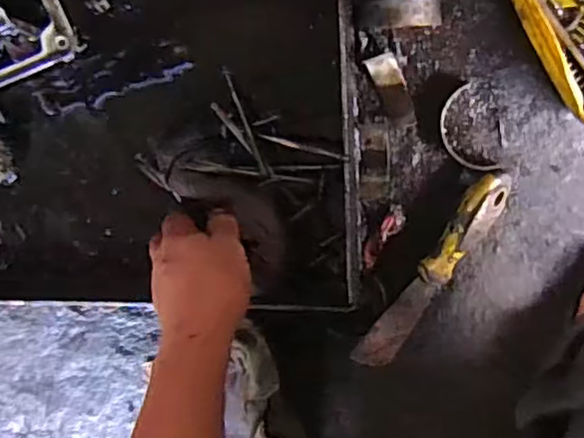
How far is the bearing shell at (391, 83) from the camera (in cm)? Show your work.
Opposite edges: (377, 54), (408, 122)
Real size ≈ 6.2 cm
Size in pixels = √((408 - 377)² + (122 - 54)²) = 75 px
Focal length ≈ 660 px
Distance = focal length · real size / size in pixels = 660 · 6.2 / 75 = 54.6 cm
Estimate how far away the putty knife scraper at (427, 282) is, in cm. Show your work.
Opposite edges: (504, 173), (367, 366)
Real size ≈ 20.1 cm
Size in pixels = √((504 - 367)² + (366 - 173)²) = 237 px
Distance = focal length · real size / size in pixels = 660 · 20.1 / 237 = 56.0 cm
